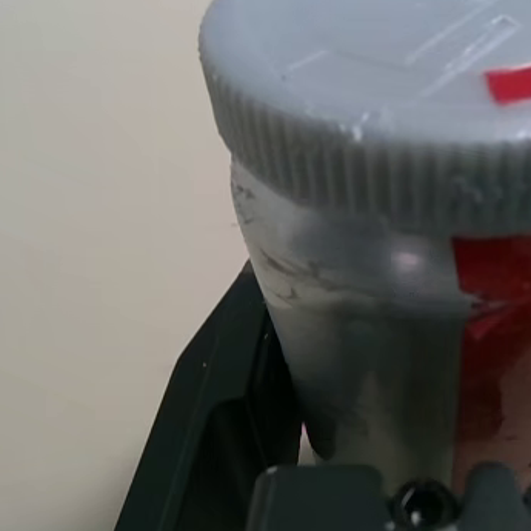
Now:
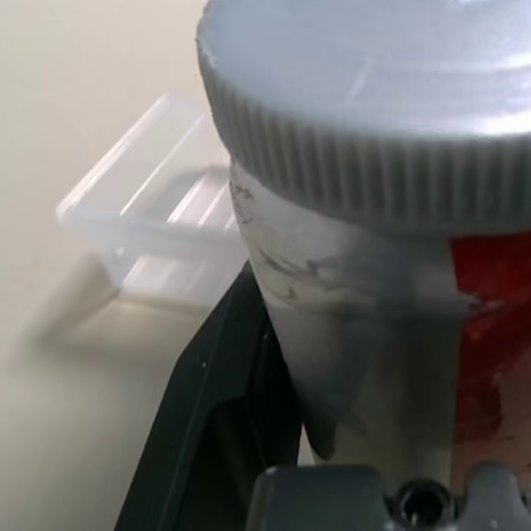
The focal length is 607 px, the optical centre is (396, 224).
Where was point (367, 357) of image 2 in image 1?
on the gripper
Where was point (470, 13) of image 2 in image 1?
moved
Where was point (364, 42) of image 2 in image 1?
moved
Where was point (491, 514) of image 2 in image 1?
on the gripper
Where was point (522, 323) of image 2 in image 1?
on the gripper
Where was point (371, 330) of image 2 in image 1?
on the gripper
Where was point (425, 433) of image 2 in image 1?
on the gripper
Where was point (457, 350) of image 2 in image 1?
on the gripper
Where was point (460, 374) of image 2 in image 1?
on the gripper
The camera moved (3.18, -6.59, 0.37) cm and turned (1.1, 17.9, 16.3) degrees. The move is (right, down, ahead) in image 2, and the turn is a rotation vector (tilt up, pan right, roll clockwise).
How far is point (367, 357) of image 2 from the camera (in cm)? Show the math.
Same point in image 1: it moves with the camera, so can't triangulate
Estimated depth ~ 6.8 cm
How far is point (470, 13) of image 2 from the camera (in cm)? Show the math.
Same point in image 1: it moved, so can't triangulate
Estimated depth ~ 6.2 cm
